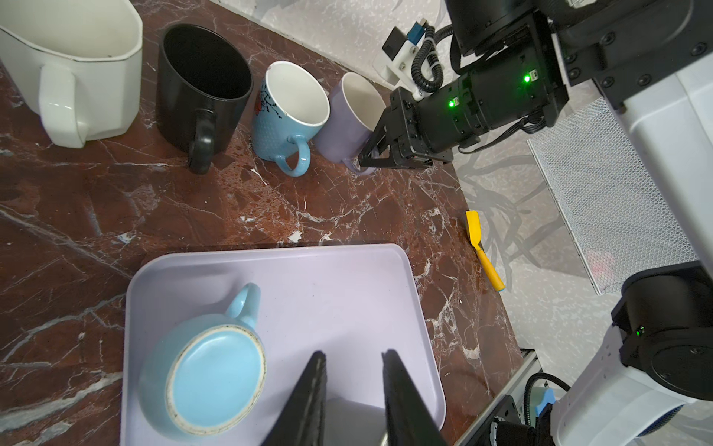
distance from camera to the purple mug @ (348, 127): 31.8 centimetres.
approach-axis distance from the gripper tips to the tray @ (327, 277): 22.1 centimetres.
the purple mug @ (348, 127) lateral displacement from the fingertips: Left: 0.5 centimetres.
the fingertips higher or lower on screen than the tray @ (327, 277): Lower.
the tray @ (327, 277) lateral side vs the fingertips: Left.
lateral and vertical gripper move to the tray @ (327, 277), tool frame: Left: 3.5 centimetres / down: 13.5 centimetres.
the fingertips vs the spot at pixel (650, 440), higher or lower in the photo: Higher.
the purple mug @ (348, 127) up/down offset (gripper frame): Up: 4.6 centimetres.
